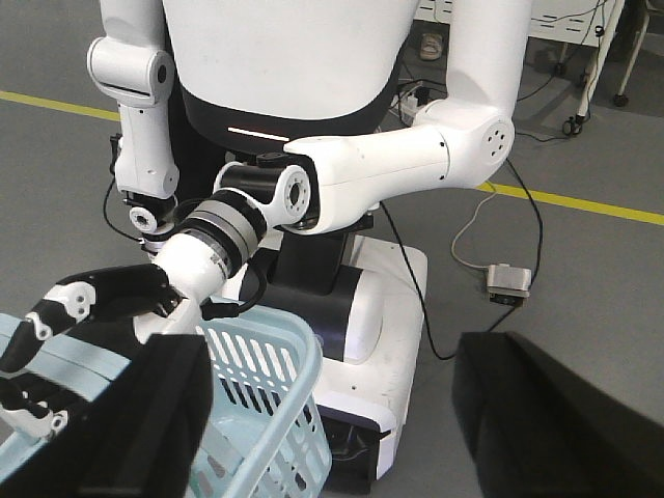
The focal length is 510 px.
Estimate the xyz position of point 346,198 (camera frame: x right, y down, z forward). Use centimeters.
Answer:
(1.4, -3.4, 47.7)

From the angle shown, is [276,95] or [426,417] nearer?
[276,95]

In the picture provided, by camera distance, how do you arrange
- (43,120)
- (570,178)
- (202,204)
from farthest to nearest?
(43,120)
(570,178)
(202,204)

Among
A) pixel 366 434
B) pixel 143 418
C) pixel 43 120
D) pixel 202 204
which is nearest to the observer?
pixel 143 418

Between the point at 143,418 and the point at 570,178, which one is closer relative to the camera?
the point at 143,418

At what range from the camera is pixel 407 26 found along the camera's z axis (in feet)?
1.861

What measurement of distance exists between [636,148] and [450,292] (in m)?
1.148

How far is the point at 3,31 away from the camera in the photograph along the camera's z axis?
2.620 metres

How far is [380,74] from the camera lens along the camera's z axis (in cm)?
56.5

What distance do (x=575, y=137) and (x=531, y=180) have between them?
0.391 m

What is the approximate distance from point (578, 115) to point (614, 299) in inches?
34.89

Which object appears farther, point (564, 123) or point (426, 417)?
point (564, 123)

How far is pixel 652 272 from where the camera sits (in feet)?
5.086

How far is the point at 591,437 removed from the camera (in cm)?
7.7

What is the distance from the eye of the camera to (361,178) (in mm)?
483

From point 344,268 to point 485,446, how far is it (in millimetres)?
868

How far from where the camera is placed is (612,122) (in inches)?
85.39

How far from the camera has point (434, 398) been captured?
3.979 ft

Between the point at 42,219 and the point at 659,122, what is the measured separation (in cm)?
240.9

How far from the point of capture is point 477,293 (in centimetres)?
146.9

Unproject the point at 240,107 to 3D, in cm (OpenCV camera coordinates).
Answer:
(-10.3, -14.4, 57.6)

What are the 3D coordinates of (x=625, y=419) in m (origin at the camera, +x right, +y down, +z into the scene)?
(0.044, 0.027, 0.076)

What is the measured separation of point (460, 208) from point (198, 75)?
131.0 cm
